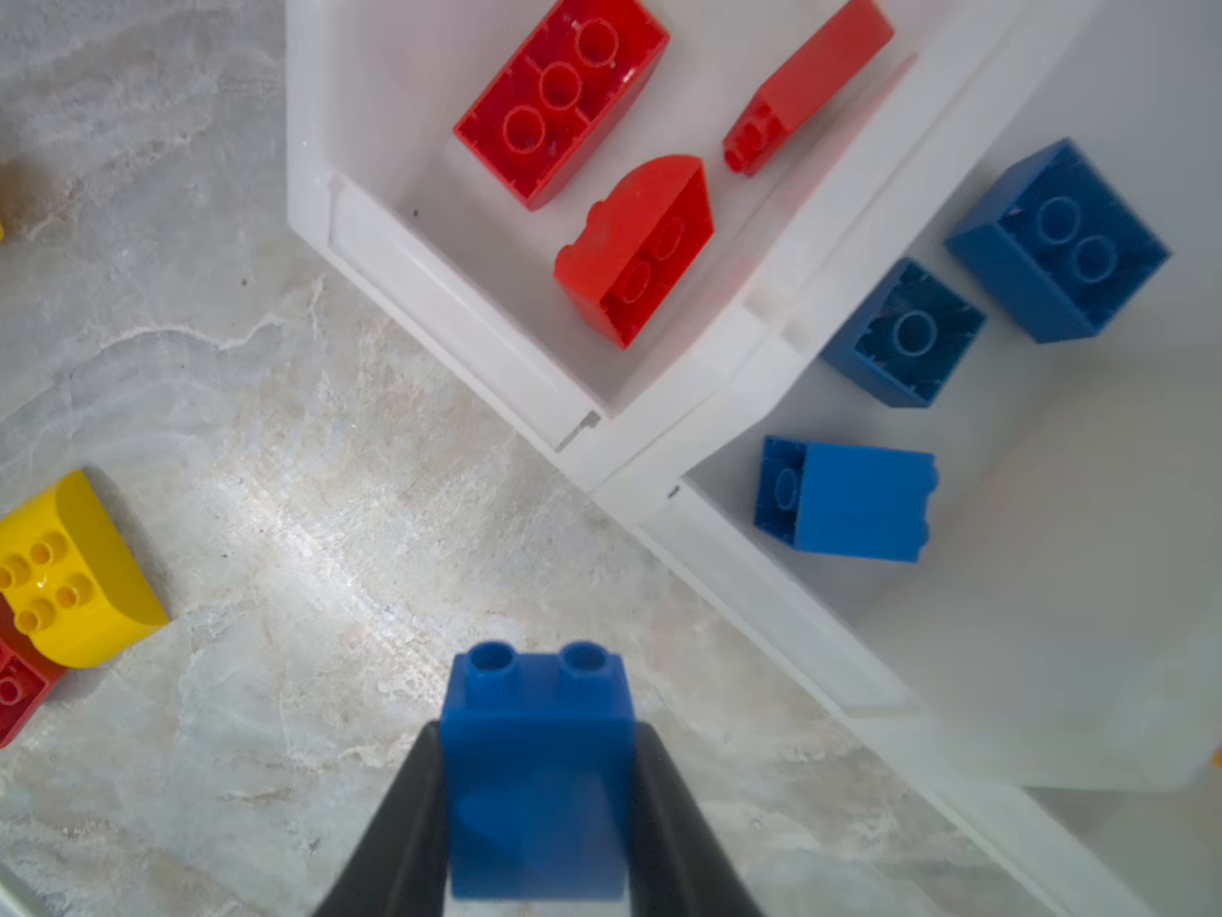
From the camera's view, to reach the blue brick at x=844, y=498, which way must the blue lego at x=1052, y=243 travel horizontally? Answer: Left
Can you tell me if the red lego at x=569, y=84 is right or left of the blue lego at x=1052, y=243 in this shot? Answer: Left
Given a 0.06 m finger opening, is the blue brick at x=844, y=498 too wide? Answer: No
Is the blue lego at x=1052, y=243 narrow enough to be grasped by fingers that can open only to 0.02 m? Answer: No
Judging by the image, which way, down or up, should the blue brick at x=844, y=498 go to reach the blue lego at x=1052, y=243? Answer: Up
